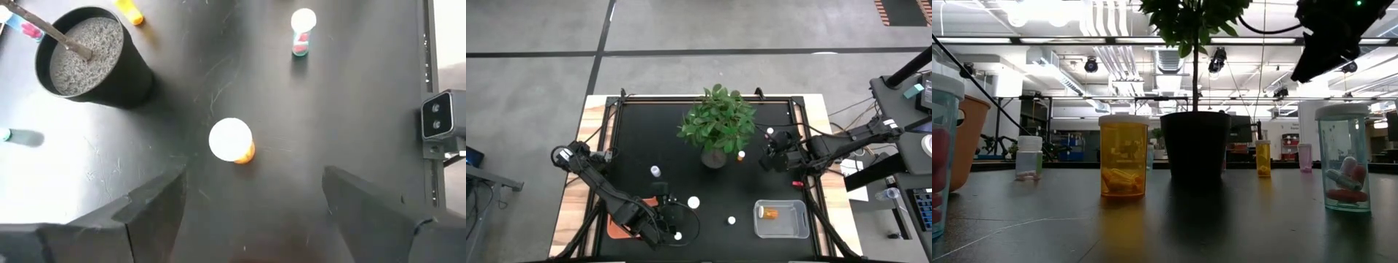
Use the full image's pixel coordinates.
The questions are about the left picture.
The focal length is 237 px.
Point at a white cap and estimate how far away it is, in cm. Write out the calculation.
Location: (232, 140)
Edges: (208, 140), (253, 140)
Size in pixels = 253 - 208 = 45 px
Physical size ~ 4.8 cm
Distance from the camera = focal length * physical size / size in pixels = 237 * 4.8 / 45 = 25.3 cm
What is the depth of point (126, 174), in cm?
33.8
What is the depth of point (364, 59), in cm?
32.0
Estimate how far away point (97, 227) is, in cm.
5.2
